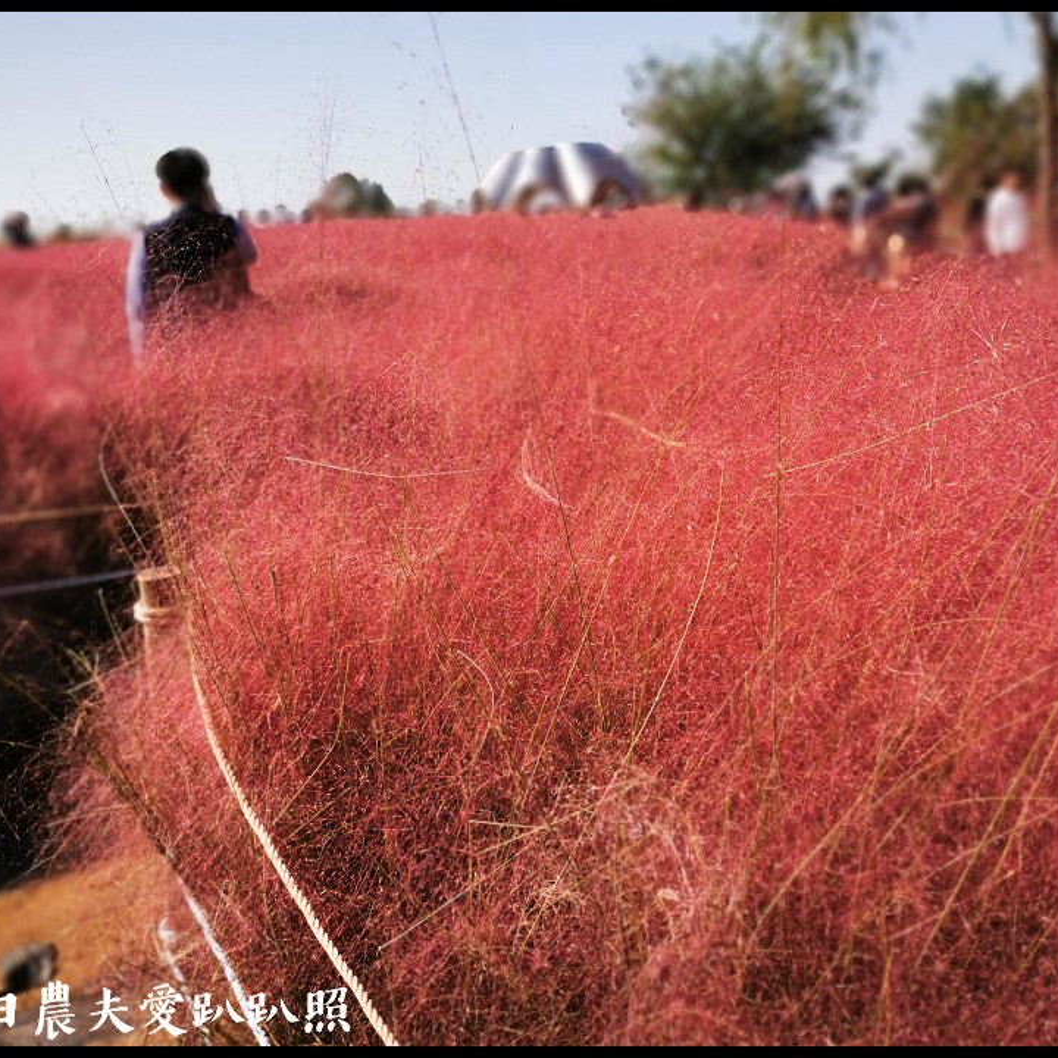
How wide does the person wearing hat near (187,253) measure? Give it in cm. roughly 44.0 centimetres
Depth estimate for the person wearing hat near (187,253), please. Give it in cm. roughly 399.0 centimetres
